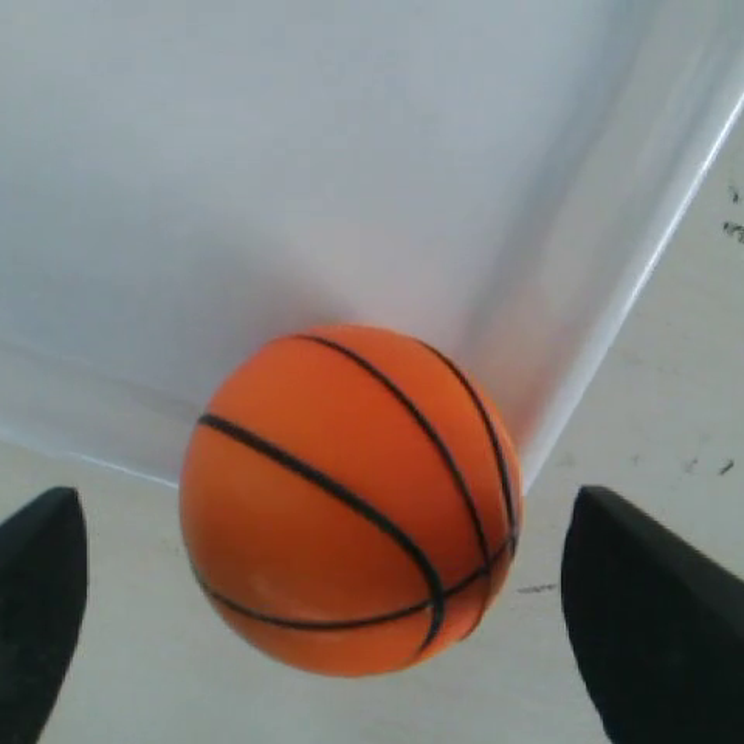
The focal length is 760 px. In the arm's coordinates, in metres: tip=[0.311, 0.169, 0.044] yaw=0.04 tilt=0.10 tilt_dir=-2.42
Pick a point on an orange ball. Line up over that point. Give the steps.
Orange ball: pixel (349, 496)
Going straight down, the gripper lands at: (329, 542)
Offset right in the picture ≈ 0.002 m
Offset up in the picture ≈ 0.012 m
Picture right, in the arm's axes = (cos(yaw), sin(yaw)) = (cos(0.04), sin(0.04)) = (0.999, 0.040)
Picture up, in the arm's axes = (-sin(yaw), cos(yaw)) = (-0.040, 0.999)
Move = offset right × picture right + offset up × picture up = 0.002 × (0.999, 0.040) + 0.012 × (-0.040, 0.999) = (0.002, 0.012) m
Goal = tip + move = (0.311, 0.169) + (0.002, 0.012) = (0.313, 0.181) m
Length of the move = √(0.002² + 0.012²) = 0.012 m
Lined up to begin with (within 0.02 m)? 0.012 < 0.02, so yes
